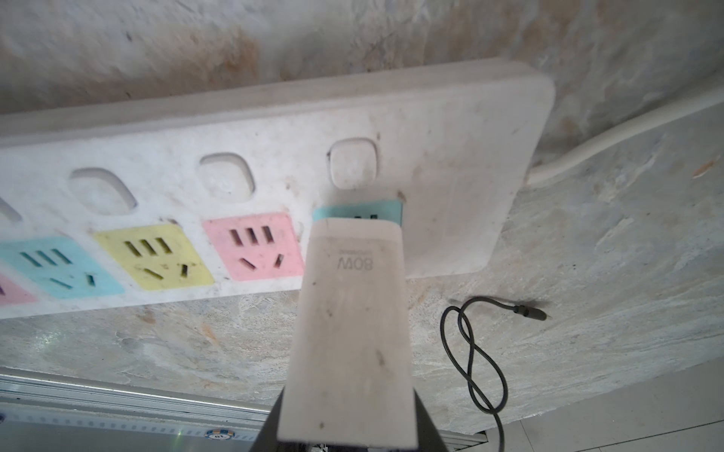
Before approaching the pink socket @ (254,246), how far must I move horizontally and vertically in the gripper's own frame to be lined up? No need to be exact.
In the end effector's frame, pointing the fingers straight at the pink socket @ (254,246) calls for a shift of 4 cm to the left and 3 cm up.

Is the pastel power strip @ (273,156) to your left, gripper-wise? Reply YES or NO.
YES

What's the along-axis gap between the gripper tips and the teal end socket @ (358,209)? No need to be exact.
About 3 cm.

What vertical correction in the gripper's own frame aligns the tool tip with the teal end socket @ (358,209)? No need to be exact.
The gripper's vertical error to the teal end socket @ (358,209), expressed in its own frame, is 5 cm up.

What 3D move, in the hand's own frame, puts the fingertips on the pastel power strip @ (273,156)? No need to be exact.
Move the gripper 3 cm to the left, 7 cm up and 3 cm forward.

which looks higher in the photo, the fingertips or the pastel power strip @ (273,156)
In the photo, the pastel power strip @ (273,156) appears higher than the fingertips.

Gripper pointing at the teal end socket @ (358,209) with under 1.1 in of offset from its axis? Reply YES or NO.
NO

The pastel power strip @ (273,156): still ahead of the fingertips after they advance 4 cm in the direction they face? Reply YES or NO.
NO

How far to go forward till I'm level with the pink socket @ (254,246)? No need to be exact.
About 4 cm, forward only.

